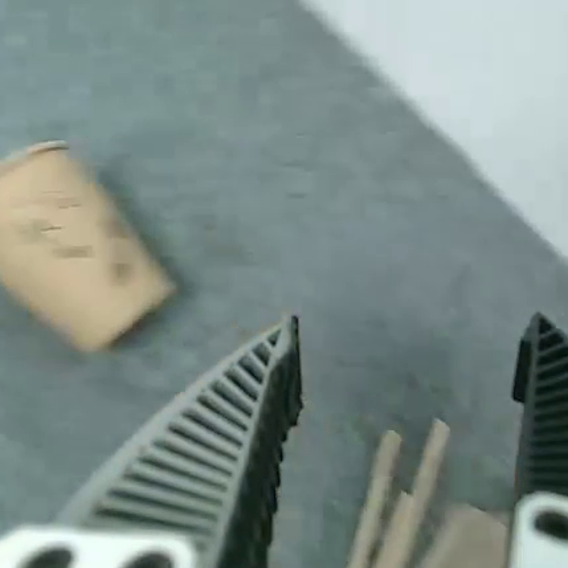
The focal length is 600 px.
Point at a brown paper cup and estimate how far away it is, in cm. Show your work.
Pixel: (62, 264)
Endpoints: (8, 292), (112, 199)
Apparent size = sqrt((112 - 8)^2 + (292 - 199)^2) = 140 px
True size: about 6.6 cm
Depth = focal length * true size / apparent size = 600 * 6.6 / 140 = 28.3 cm
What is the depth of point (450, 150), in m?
0.461
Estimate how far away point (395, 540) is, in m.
0.347
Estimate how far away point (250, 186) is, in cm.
39.4
